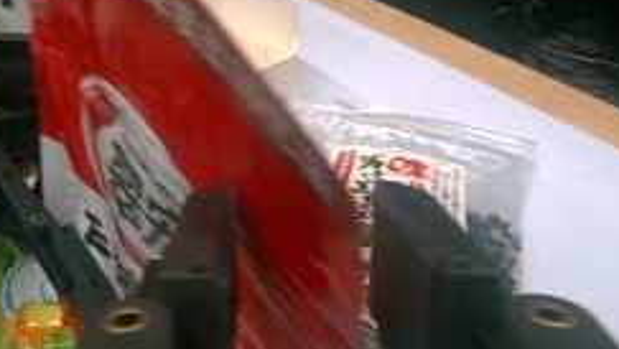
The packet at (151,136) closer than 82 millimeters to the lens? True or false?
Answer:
false
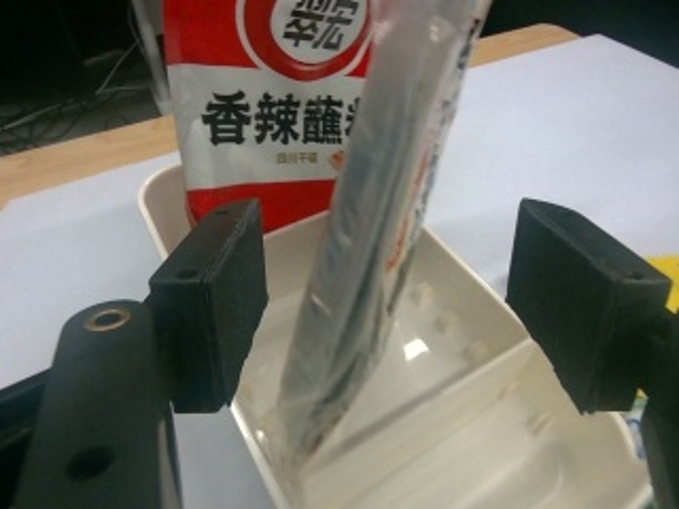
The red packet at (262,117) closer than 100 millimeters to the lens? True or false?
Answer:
false
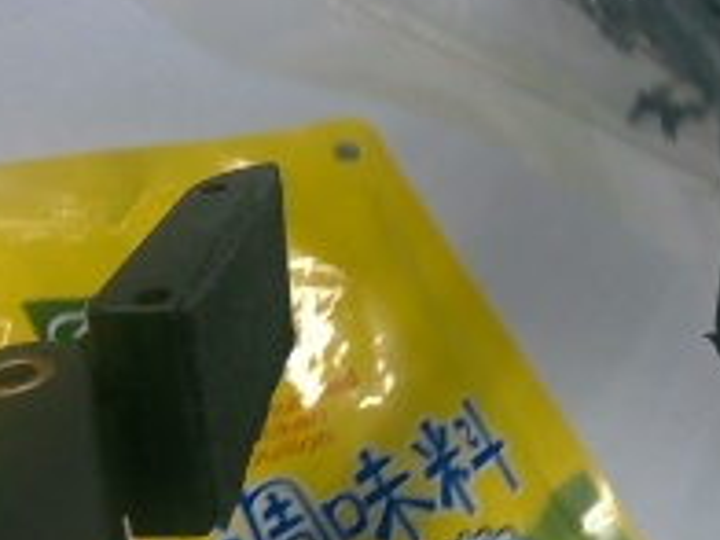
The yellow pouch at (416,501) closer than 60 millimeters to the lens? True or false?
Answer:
false
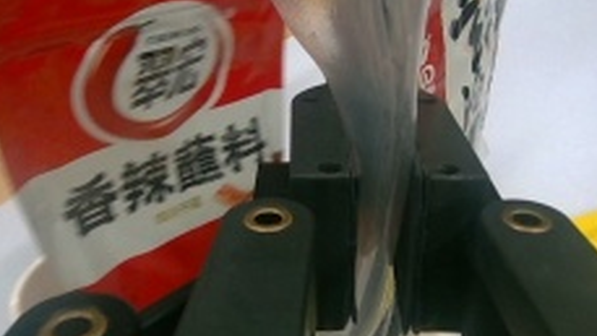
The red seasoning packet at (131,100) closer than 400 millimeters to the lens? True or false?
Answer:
true
